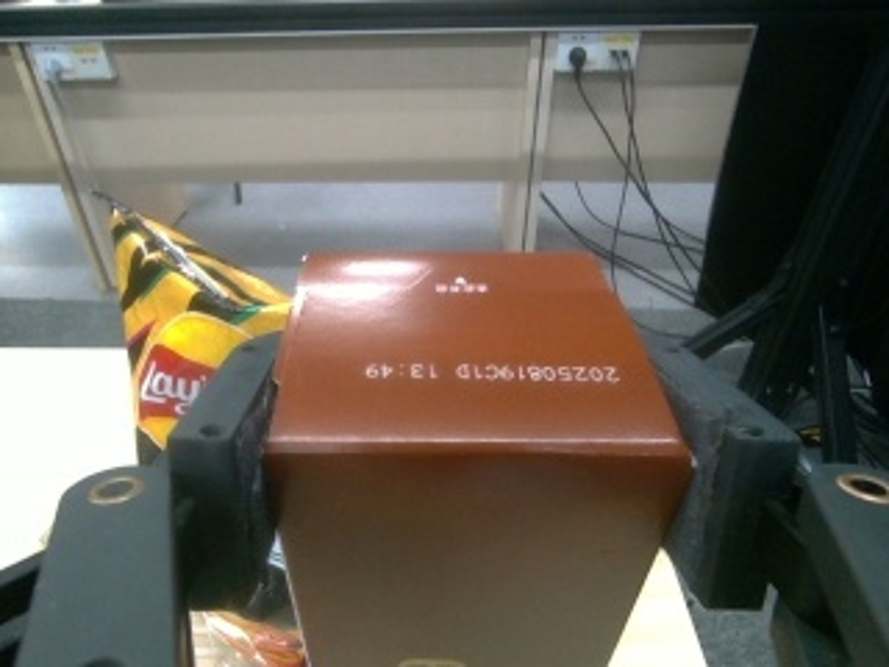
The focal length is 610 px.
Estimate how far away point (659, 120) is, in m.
1.408
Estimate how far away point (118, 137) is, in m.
1.499
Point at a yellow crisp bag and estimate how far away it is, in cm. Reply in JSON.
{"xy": [198, 304], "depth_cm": 17.7}
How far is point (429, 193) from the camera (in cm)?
229.2
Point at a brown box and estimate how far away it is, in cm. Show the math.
Position in the image: (479, 459)
Edges: (268, 459), (690, 459)
Apparent size = 690 - 268 = 422 px
Real size ≈ 4.9 cm
Distance = focal length * real size / apparent size = 610 * 4.9 / 422 = 7.1 cm
